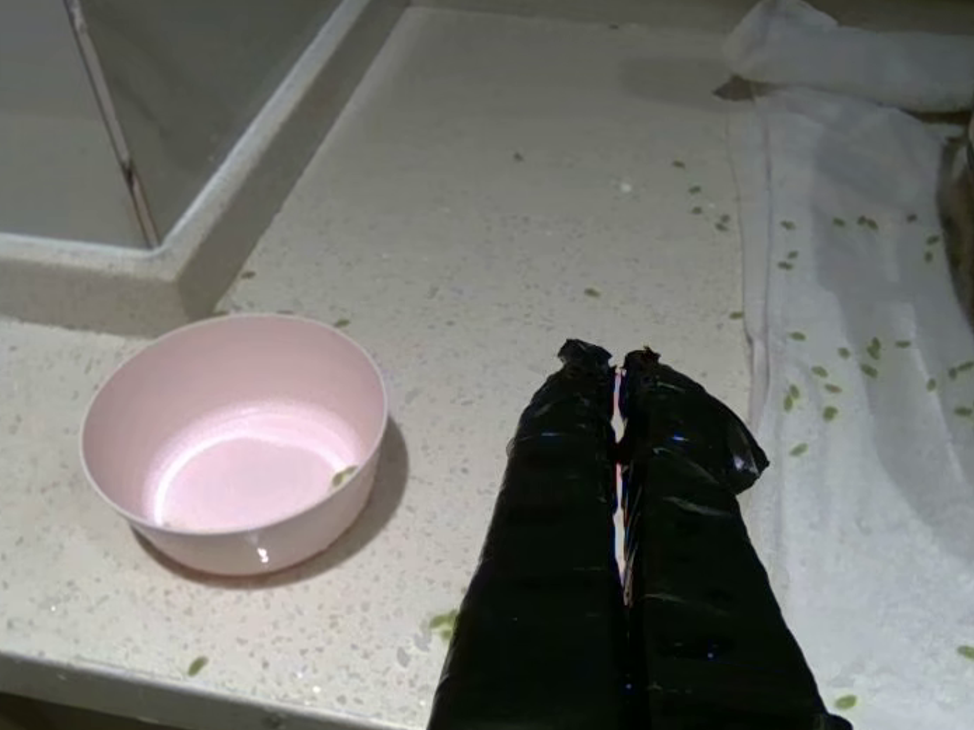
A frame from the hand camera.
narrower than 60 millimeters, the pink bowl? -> no
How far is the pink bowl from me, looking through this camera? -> about 417 millimeters
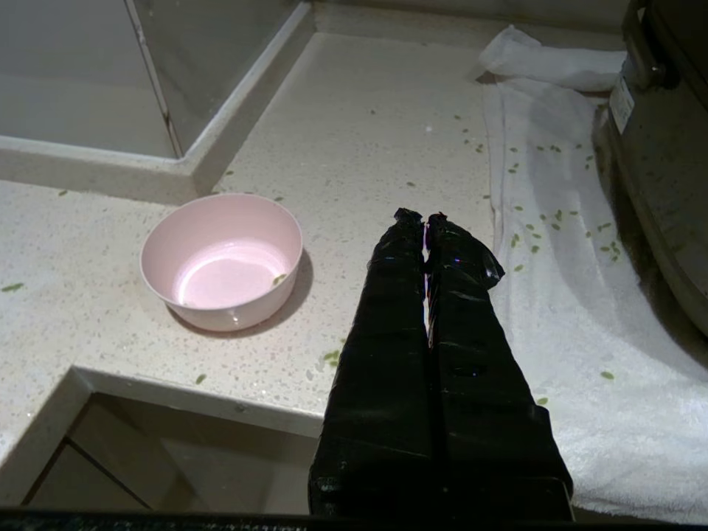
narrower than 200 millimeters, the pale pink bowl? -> yes
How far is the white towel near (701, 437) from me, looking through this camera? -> about 328 millimeters
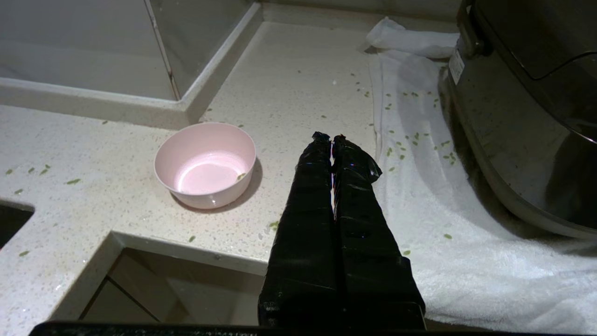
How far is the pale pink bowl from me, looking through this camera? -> about 418 millimeters
